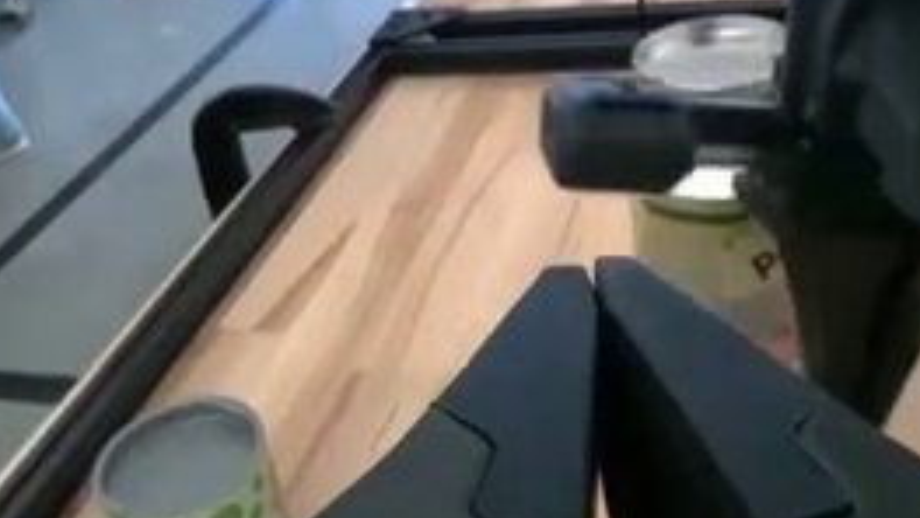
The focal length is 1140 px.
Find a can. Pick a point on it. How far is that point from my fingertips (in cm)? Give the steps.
Where the fingertips would meet: pixel (585, 312), depth: about 11.0 cm
Can: pixel (183, 481), depth: about 41.6 cm
Forward = object depth - fingertip depth = 41.6 - 11.0 = 30.6 cm
Right of the fingertips: about -11.9 cm
Down from the fingertips: about 11.6 cm
Distance = sqrt(forward^2 + right^2 + down^2) = sqrt(30.6^2 + (-11.9)^2 + 11.6^2) = 34.8 cm
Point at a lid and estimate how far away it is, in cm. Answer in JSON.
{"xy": [704, 54], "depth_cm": 45.5}
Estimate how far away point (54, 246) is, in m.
2.29
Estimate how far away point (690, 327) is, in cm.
8.9
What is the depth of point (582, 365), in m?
0.08
